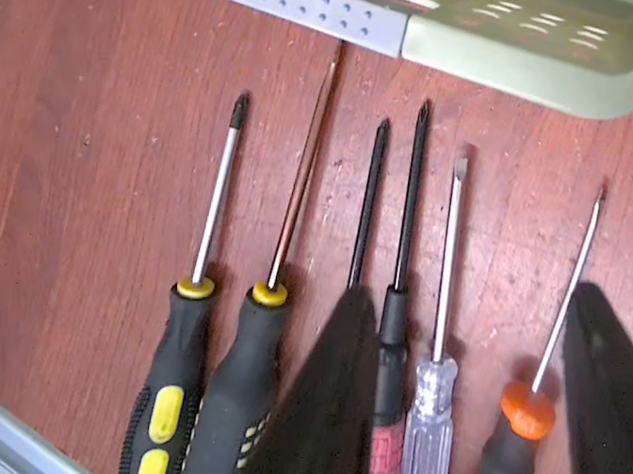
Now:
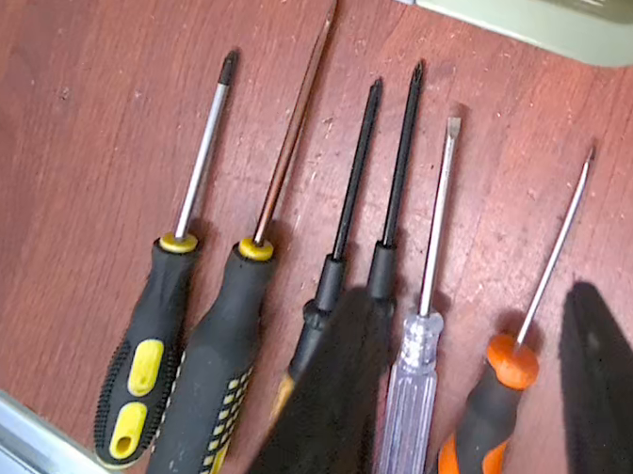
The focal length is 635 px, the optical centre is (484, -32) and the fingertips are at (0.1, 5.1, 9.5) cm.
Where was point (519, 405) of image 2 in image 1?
[536, 457]
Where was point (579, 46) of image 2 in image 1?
[569, 98]
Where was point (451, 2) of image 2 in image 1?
[438, 54]
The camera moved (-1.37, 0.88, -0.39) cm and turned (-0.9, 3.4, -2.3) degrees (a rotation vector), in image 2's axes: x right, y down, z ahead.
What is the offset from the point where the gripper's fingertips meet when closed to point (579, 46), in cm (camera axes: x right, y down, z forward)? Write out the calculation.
Match in image 1: (569, 98)
Lens distortion: small
Corrected for the turn = (569, 98) rotated by (0.9, -3.4, 2.3) degrees = (526, 89)
Parallax in x = 526 - 579 = -53 px
Pixels from centre = 526 - 484 = 42 px
Depth = (focal length * move right - pixels from centre * move ahead) / parallax = (635 * (-1.37) - 42 * (-0.39)) / (-53) = (-869.95 - (-16.38)) / (-53) = -853.57 / (-53) = 16.1 cm
Right of the camera = (x - centre x) * depth / focal length = (579 - 484) * 16.1 / 635 = 2.4 cm
Down from the camera = (y - centre y) * depth / focal length = (46 - (-32)) * 16.1 / 635 = 2.0 cm
Offset = (right, down, depth) - fingertips = (2.4, 2.0, 16.1) - (0.1, 5.1, 9.5) = (2.3, -3.1, 6.6) cm
If I closed now, would that point be between the fingertips? no
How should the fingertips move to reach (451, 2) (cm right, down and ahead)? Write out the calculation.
Match in image 1: (438, 54)
Lens distortion: small
Corrected for the turn = (438, 54) rotated by (0.9, -3.4, 2.3) degrees = (397, 42)
Parallax in x = 397 - 451 = -54 px
Pixels from centre = 397 - 484 = -87 px
Depth = (focal length * move right - pixels from centre * move ahead) / parallax = (635 * (-1.37) - (-87) * (-0.39)) / (-54) = (-869.95 - 33.93) / (-54) = -903.88 / (-54) = 16.7 cm
Right of the camera = (x - centre x) * depth / focal length = (451 - 484) * 16.7 / 635 = -0.9 cm
Down from the camera = (y - centre y) * depth / focal length = (2 - (-32)) * 16.7 / 635 = 0.9 cm
Offset = (right, down, depth) - fingertips = (-0.9, 0.9, 16.7) - (0.1, 5.1, 9.5) = (-1.0, -4.2, 7.2) cm
If I closed now, would that point be between the fingertips? no
